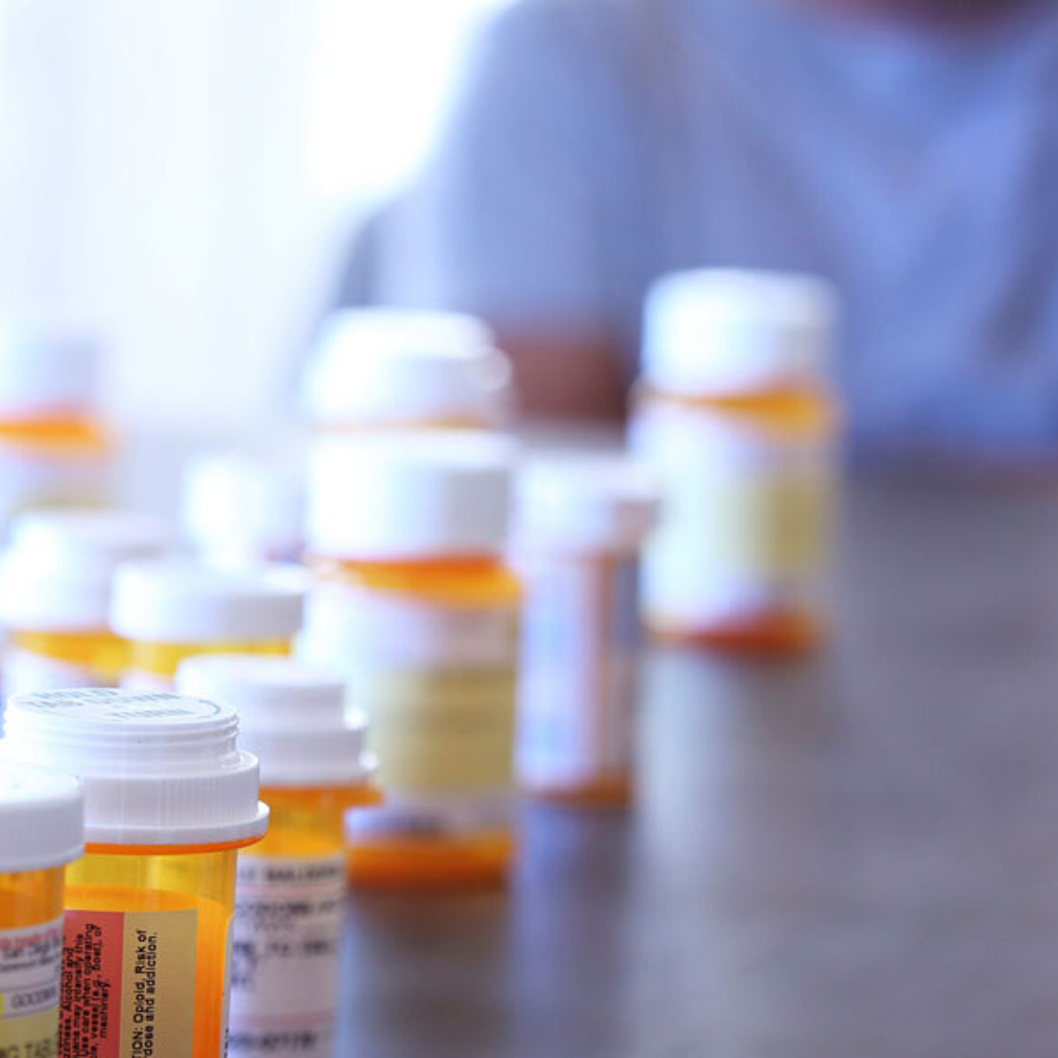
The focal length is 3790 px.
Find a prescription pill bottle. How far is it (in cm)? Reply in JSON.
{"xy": [418, 648], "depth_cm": 62.9}
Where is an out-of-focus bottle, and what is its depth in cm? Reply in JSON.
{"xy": [739, 457], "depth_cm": 83.5}
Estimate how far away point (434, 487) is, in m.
0.63
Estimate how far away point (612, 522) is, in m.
0.71
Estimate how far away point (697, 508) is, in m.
0.84
